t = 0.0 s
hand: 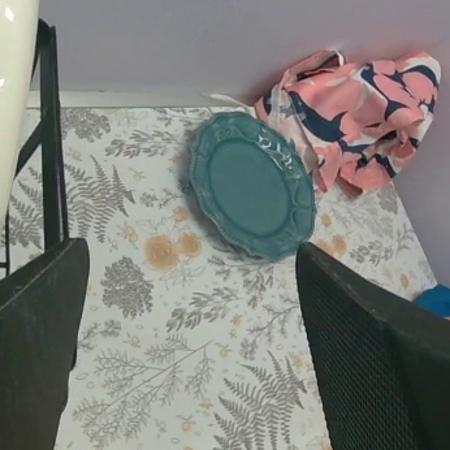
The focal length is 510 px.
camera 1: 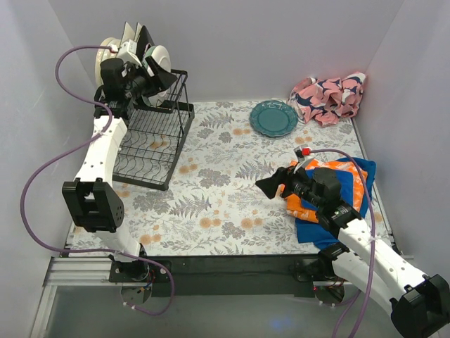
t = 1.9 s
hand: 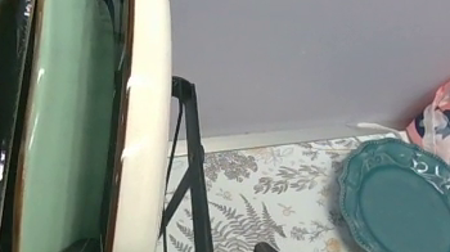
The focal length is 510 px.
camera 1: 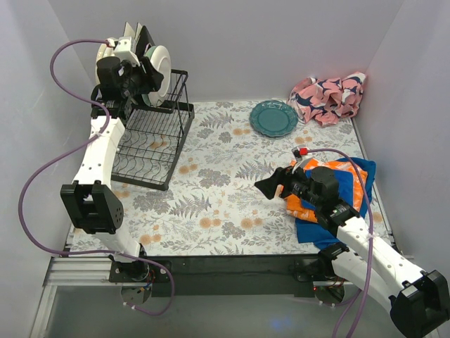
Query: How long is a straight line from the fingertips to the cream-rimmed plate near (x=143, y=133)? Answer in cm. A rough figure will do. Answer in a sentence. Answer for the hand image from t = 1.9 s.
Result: The cream-rimmed plate near (x=143, y=133) lies roughly 4 cm from the fingertips.
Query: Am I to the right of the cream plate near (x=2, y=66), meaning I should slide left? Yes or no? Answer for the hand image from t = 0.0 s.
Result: Yes.
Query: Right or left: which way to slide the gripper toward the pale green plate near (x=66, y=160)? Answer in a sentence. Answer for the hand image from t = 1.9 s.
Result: In the photo, the pale green plate near (x=66, y=160) is found to the left of the gripper.
